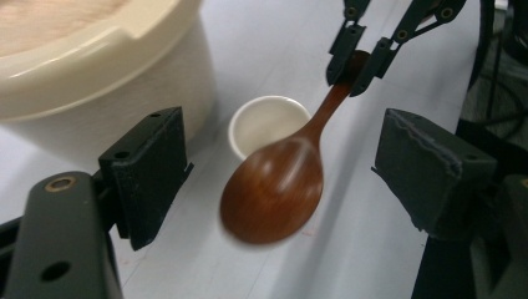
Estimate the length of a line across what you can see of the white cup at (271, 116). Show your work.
Actual size ≈ 5.8 cm
Edge pixels: (230, 139), (298, 103)
Apparent size = √((298 - 230)² + (139 - 103)²) = 77 px
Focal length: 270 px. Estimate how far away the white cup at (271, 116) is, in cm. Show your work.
Distance = focal length × actual size / apparent size = 270 × 5.8 / 77 = 20.3 cm
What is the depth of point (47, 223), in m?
0.059
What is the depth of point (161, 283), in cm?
22.0
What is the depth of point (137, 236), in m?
0.080
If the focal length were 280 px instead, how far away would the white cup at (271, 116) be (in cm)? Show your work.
Distance = focal length × actual size / apparent size = 280 × 5.8 / 77 = 21.1 cm
